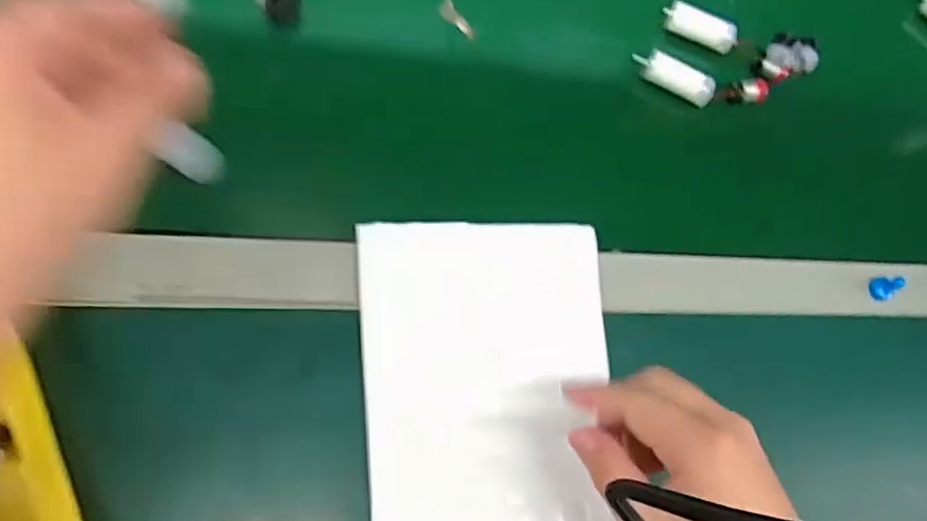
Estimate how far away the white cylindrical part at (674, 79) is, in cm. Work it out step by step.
Edge pixels: (633, 56), (713, 98)
Actual span: about 6.7 cm
Span in the image = sqrt((713 - 633)^2 + (98 - 56)^2) = 90 px
Focal length: about 660 px
Depth = focal length * actual span / span in the image = 660 * 6.7 / 90 = 49.1 cm
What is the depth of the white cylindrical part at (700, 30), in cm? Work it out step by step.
Edge pixels: (663, 11), (736, 43)
Actual span: about 6.0 cm
Span in the image = sqrt((736 - 663)^2 + (43 - 11)^2) = 80 px
Depth = focal length * actual span / span in the image = 660 * 6.0 / 80 = 49.5 cm
